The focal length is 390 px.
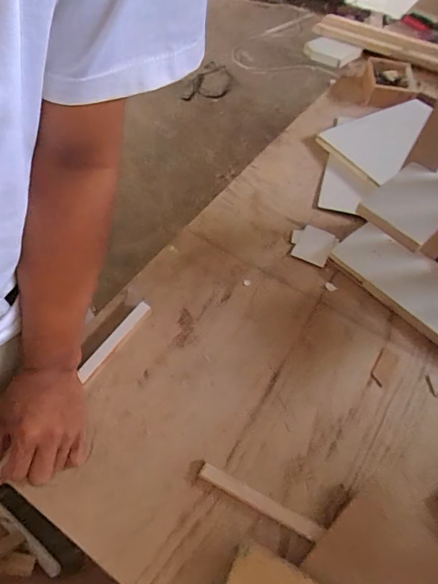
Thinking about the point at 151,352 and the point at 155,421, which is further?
the point at 151,352

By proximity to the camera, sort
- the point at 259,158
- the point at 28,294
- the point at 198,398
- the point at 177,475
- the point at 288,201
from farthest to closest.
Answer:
the point at 259,158, the point at 288,201, the point at 198,398, the point at 177,475, the point at 28,294

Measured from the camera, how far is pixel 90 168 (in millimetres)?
312

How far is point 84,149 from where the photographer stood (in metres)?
0.306

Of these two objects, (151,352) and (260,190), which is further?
(260,190)

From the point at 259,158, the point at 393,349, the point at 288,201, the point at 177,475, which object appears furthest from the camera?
the point at 259,158

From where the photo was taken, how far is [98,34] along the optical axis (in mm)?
224

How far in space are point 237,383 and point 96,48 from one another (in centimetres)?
39.8

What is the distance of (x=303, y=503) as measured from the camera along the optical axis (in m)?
0.428

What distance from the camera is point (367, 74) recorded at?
994mm

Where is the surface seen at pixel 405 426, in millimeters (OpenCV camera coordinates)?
(235, 170, 485)

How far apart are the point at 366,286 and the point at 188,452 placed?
1.214ft

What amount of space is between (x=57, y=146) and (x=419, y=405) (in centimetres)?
50.4

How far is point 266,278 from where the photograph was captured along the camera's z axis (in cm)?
61.9

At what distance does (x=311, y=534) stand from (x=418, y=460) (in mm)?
161

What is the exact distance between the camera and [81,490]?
0.430 m

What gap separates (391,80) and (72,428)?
1118 millimetres

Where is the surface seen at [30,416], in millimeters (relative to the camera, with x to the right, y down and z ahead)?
(-191, 126, 391)

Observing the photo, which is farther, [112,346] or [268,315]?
[268,315]

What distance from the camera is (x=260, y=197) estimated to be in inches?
28.45

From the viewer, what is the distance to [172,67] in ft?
0.877

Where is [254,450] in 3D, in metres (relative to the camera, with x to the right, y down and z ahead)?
(0.042, 0.189, 0.460)

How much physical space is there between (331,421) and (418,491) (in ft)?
0.384
